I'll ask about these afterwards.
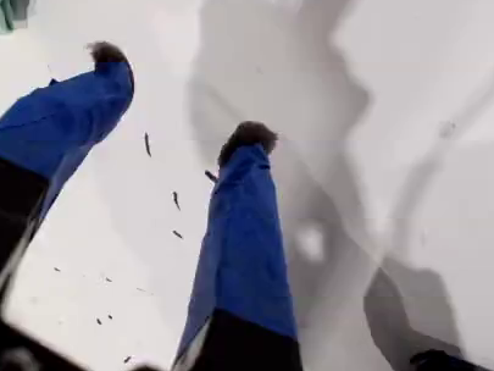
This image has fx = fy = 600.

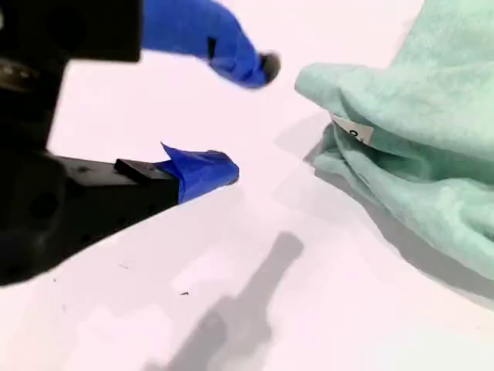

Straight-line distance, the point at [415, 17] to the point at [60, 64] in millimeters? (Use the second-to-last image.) roughly 159 mm
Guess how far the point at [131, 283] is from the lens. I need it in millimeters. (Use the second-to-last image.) 297 mm.
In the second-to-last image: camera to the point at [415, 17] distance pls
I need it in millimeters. I'd estimate 217 mm.
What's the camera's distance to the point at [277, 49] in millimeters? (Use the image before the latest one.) I'd say 236 mm.
